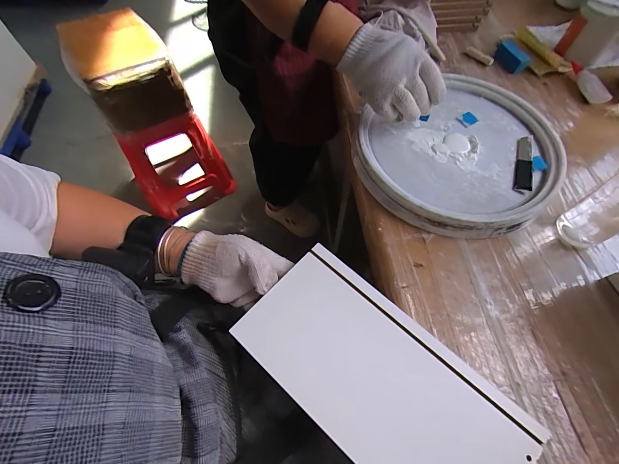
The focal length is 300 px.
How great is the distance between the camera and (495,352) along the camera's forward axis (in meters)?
0.33

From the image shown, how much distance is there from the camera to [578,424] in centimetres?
29.7

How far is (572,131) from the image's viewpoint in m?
0.53

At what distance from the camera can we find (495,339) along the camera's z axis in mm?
335

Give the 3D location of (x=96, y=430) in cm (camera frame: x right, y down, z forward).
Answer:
(-12.2, 11.4, 17.1)

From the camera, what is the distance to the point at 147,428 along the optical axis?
20.1 centimetres

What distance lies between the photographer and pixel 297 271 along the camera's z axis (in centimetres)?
34.7

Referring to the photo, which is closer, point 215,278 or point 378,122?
point 215,278

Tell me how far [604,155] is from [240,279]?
2.152ft

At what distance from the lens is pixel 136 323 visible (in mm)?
221

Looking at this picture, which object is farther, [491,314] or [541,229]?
[541,229]

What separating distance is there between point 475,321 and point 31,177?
1.624 ft

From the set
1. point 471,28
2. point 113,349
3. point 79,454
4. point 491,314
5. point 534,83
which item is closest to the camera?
point 79,454

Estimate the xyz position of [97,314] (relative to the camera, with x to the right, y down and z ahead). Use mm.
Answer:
(-140, 55, 197)

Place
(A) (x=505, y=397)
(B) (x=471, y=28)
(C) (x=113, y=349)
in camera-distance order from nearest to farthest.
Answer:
(C) (x=113, y=349) < (A) (x=505, y=397) < (B) (x=471, y=28)

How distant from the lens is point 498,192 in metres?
0.41

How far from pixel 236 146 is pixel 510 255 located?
4.584ft

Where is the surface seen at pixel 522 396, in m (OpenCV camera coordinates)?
(0.222, 0.172, 0.305)

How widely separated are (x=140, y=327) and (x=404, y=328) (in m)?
0.25

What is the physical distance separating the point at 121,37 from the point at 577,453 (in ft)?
4.32

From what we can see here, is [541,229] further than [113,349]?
Yes

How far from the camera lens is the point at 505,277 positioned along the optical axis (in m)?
0.37

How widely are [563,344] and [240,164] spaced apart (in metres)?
1.46
